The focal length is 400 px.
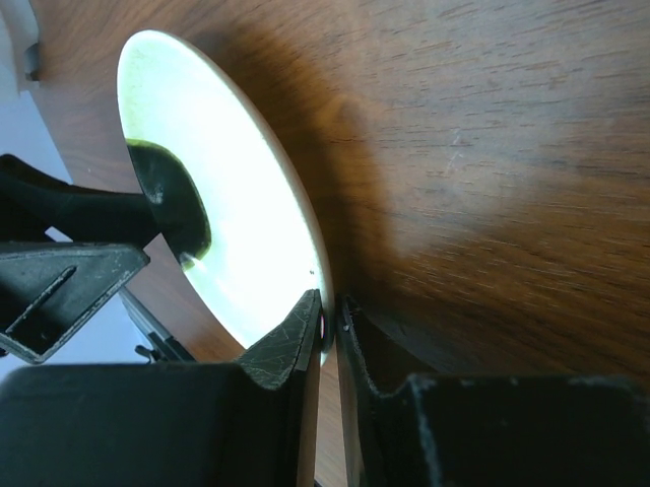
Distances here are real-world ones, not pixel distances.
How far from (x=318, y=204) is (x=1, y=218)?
21.2 cm

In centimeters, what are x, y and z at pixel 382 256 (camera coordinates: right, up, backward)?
(1.5, -0.2, -12.4)

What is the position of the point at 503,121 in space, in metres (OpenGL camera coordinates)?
(0.033, 0.025, -0.078)

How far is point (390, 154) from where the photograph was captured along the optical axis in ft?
0.340

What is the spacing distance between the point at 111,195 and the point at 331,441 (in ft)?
0.654

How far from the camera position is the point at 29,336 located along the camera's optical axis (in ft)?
0.679

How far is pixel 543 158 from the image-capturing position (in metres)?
0.075

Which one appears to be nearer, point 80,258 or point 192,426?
point 192,426

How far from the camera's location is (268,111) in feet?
0.450

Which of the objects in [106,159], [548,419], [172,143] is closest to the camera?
[548,419]

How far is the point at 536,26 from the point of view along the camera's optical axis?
67mm

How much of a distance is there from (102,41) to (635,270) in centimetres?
29.2

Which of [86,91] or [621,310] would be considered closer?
[621,310]

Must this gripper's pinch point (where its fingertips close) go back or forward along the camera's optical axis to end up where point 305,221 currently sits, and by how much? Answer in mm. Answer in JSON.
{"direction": "back", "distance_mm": 36}

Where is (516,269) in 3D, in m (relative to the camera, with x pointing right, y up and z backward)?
(0.041, -0.004, -0.090)

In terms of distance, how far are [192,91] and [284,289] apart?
3.58 inches

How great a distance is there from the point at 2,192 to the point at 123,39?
119 mm

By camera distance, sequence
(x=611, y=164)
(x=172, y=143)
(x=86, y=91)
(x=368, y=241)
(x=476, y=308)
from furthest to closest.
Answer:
(x=86, y=91)
(x=172, y=143)
(x=368, y=241)
(x=476, y=308)
(x=611, y=164)

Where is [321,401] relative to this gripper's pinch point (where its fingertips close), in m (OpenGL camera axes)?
(-0.005, -0.062, -0.061)

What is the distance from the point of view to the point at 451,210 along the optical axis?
9.6 cm

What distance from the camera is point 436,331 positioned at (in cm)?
11.9

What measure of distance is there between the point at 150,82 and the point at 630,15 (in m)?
0.165

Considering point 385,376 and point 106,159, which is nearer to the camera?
point 385,376

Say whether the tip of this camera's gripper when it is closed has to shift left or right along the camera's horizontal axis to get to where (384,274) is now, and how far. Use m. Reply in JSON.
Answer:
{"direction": "right", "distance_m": 0.018}

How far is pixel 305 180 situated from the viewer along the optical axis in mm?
138

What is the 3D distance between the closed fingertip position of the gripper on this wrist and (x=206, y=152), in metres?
0.089

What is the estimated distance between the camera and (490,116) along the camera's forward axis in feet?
0.261
